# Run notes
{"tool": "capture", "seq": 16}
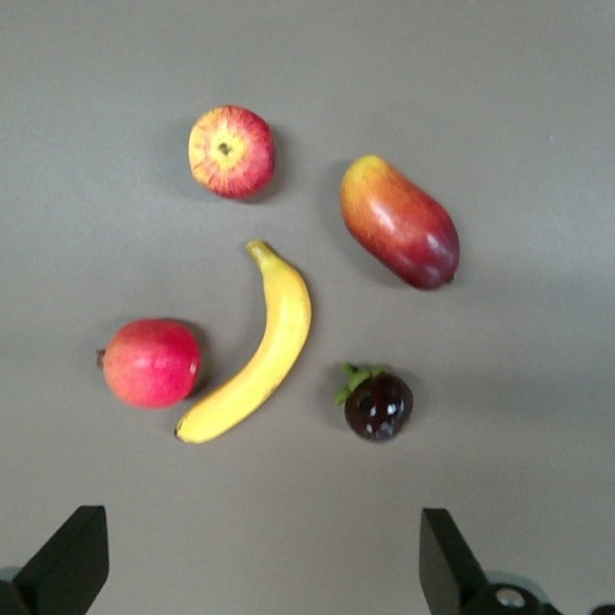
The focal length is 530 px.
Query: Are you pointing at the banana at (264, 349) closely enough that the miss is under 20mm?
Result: No.
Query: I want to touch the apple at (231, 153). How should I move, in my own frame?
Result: 40mm to the left, 179mm up and 254mm forward.
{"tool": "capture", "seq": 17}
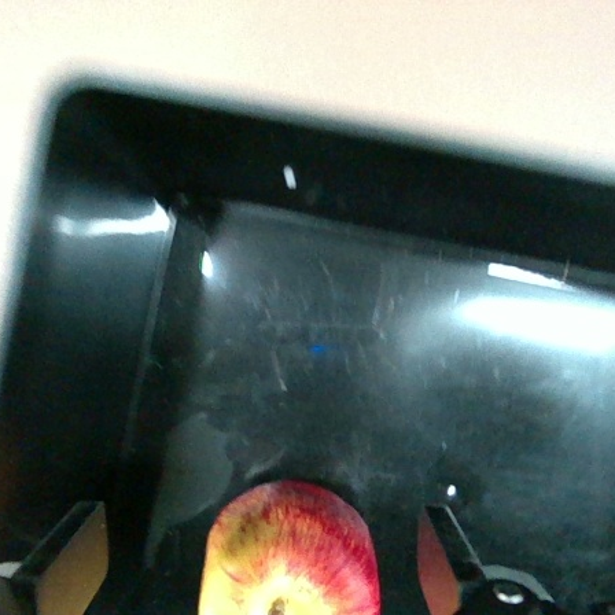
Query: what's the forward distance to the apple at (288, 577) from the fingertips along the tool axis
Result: Roughly 9mm.
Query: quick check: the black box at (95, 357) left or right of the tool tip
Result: Left.
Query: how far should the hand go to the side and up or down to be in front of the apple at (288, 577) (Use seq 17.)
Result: 8mm to the right and 18mm down.
